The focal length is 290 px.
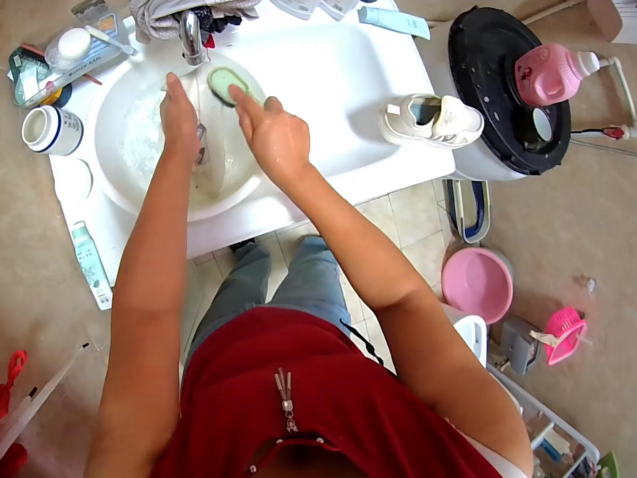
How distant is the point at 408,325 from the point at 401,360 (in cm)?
3.9

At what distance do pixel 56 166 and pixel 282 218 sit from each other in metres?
0.468

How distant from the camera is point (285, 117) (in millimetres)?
345

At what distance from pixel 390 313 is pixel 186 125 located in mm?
367

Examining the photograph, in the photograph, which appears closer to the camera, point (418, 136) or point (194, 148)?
point (194, 148)

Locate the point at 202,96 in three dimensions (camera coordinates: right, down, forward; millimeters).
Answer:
(-163, -212, 366)

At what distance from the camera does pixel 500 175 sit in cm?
76.2

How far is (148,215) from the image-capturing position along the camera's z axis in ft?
1.022

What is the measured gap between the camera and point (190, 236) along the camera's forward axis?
499 millimetres

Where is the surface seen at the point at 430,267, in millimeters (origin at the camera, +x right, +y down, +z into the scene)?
(653, 161, 1597)

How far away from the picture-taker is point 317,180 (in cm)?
36.7

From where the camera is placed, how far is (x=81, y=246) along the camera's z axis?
411 millimetres

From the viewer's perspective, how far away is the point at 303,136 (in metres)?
0.367

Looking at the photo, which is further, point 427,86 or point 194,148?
point 427,86

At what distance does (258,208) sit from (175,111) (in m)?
0.236

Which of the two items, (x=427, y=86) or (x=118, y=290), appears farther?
(x=427, y=86)

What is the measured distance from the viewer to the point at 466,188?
1.427 metres

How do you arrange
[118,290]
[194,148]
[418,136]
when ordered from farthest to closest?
[418,136], [194,148], [118,290]

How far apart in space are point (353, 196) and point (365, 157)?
116 millimetres

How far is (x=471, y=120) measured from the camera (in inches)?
20.27

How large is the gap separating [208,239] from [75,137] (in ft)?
1.095

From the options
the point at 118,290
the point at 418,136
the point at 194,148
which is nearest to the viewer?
the point at 118,290

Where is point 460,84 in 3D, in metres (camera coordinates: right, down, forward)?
(0.388, -0.394, 0.615)
